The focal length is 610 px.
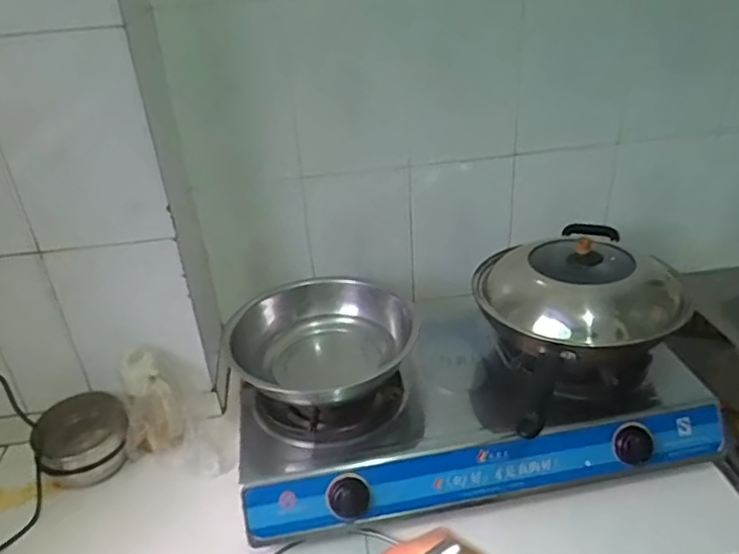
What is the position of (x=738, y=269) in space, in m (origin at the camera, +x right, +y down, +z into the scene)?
(0.820, -0.017, 1.364)

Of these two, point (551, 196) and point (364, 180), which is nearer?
point (364, 180)

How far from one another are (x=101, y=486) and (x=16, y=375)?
0.23 metres

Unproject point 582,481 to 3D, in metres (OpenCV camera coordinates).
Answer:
(0.307, 0.295, 0.884)

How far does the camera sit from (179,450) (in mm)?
1018

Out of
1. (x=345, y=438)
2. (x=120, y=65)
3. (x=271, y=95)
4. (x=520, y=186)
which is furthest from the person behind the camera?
(x=520, y=186)

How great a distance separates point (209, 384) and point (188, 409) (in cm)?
5.7

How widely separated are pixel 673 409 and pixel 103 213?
89.4 centimetres

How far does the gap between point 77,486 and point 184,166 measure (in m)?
0.57

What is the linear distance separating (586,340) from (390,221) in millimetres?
476

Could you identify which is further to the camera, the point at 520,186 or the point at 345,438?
the point at 520,186

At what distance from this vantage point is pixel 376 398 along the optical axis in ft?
3.15

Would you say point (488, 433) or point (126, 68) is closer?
point (126, 68)

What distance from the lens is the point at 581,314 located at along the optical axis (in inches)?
35.43

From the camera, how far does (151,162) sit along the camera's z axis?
2.878ft

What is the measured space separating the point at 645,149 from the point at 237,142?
761 mm

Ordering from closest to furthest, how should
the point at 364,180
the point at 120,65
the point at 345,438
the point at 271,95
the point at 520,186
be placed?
1. the point at 120,65
2. the point at 345,438
3. the point at 271,95
4. the point at 364,180
5. the point at 520,186

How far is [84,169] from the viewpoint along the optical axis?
0.87 metres

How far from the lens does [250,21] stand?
968 millimetres

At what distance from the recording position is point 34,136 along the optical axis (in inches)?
33.18

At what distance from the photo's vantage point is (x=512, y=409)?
0.97 m

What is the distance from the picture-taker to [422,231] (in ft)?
4.73

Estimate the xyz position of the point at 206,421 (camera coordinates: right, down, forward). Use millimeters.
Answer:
(-290, 256, 1091)
